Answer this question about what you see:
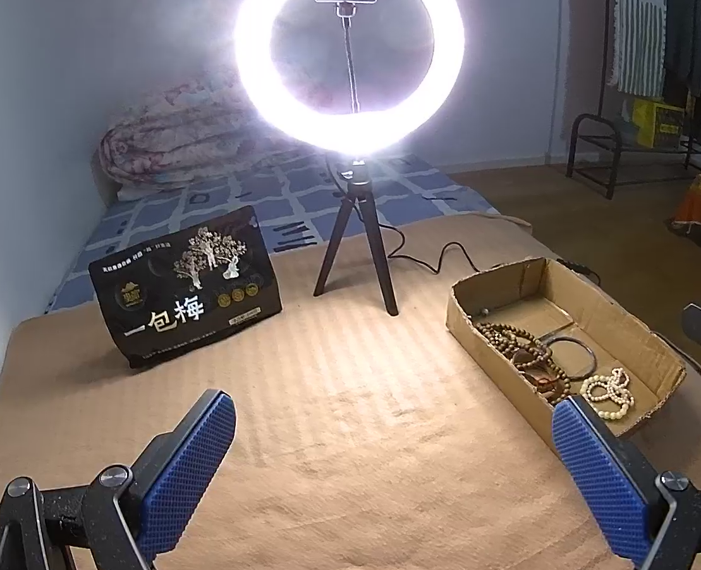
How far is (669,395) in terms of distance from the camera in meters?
0.269

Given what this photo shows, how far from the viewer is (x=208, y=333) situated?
0.489 m

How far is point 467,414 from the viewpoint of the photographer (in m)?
0.372

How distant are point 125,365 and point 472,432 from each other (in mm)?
448

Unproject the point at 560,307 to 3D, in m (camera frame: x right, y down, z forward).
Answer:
(0.284, 0.030, 0.475)

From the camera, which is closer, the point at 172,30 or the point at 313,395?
the point at 313,395

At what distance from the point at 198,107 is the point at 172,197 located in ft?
0.912

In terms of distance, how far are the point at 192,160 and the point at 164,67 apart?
1.752 ft

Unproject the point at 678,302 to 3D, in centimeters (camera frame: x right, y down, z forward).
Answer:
(104.3, 5.8, 92.1)

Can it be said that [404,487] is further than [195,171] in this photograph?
No

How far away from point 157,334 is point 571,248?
133.5 cm

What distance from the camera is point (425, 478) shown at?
1.044 ft

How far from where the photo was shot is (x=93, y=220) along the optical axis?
0.958 m

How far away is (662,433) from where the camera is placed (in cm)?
29.9

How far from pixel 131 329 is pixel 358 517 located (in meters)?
0.345

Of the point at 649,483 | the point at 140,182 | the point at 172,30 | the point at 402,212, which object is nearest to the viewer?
the point at 649,483

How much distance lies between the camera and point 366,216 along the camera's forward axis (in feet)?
1.643

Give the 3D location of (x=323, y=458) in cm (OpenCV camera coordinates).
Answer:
(-2.9, 16.6, 34.7)

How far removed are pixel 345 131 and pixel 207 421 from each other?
39.9 centimetres

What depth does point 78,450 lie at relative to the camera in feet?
1.147

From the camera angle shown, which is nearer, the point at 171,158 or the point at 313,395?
the point at 313,395

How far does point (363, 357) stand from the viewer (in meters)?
0.457

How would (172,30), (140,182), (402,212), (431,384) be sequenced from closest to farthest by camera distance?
(431,384) → (402,212) → (140,182) → (172,30)
